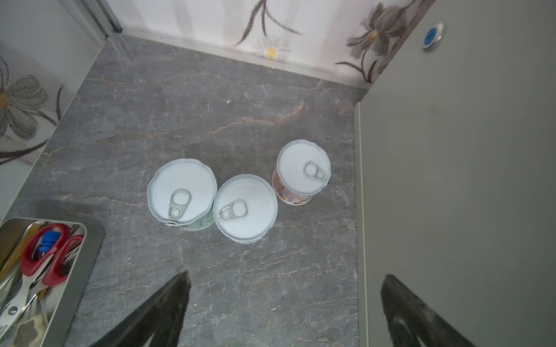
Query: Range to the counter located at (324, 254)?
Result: 11.2 in
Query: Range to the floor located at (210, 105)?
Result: 13.3 in
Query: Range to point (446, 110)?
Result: 7.2 in
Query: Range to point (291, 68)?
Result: 16.0 in
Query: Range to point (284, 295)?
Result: 10.2 in
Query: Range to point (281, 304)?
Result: 10.1 in
